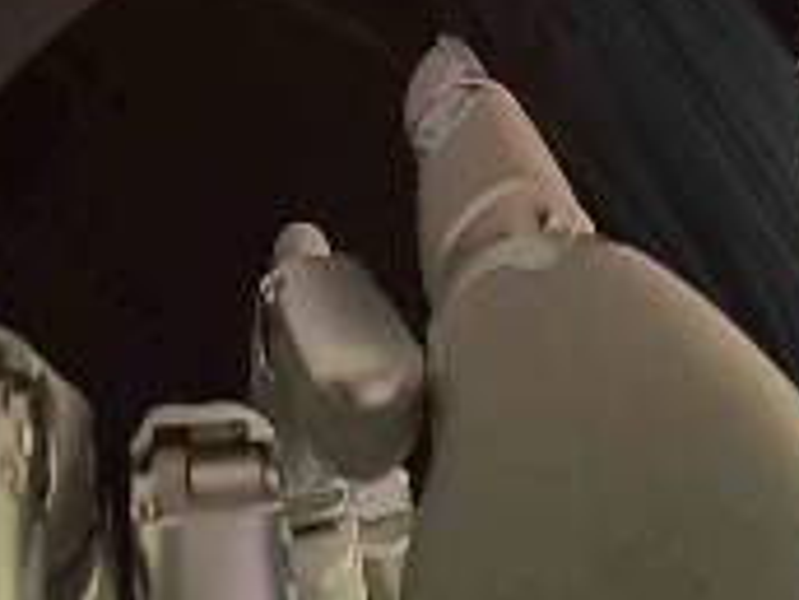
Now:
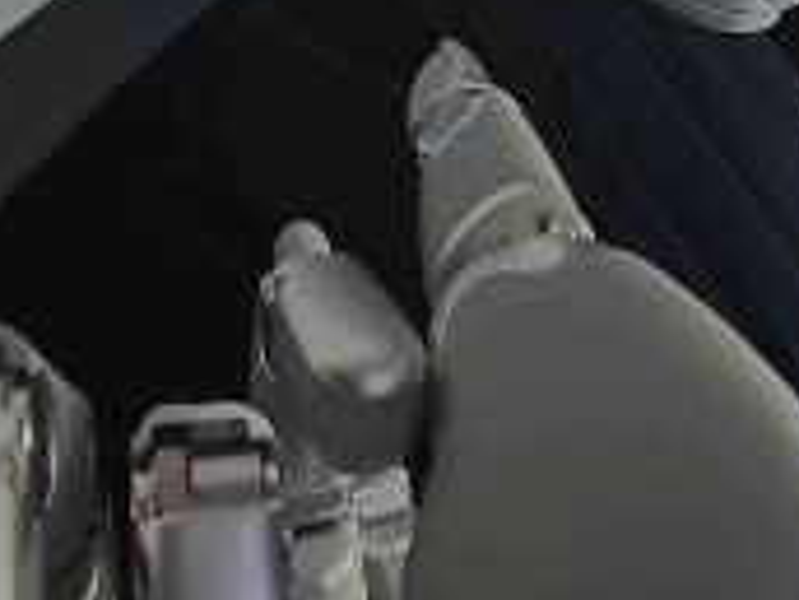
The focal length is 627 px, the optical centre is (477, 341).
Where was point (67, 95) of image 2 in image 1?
[14, 29]
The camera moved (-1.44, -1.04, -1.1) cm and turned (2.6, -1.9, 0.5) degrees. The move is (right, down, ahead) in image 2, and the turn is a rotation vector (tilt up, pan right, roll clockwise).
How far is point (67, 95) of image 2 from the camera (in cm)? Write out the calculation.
Same point in image 1: (14, 29)
Lens distortion: too large to triangulate
Depth by eye ≈ 28.2 cm
